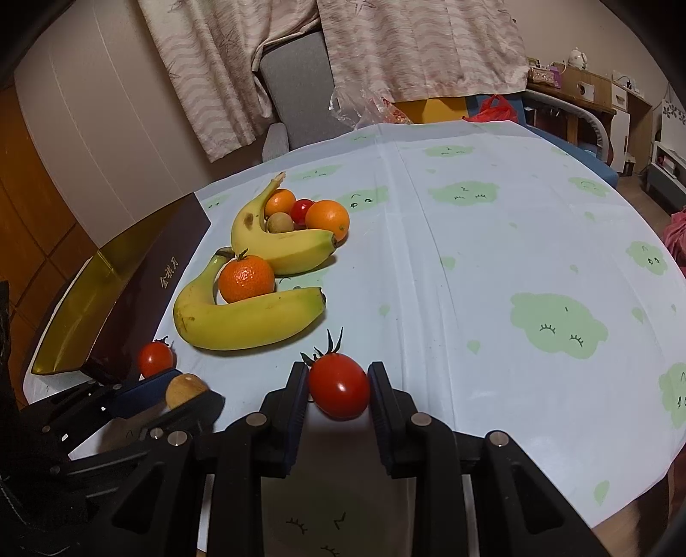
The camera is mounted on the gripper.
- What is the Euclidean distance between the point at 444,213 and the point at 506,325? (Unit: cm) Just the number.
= 11.6
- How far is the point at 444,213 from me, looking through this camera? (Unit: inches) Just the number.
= 7.9
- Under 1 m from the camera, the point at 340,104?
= Yes.
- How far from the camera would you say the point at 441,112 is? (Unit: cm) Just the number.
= 80.5
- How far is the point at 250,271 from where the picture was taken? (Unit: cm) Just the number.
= 16.7
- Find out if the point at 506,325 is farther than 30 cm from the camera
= No.
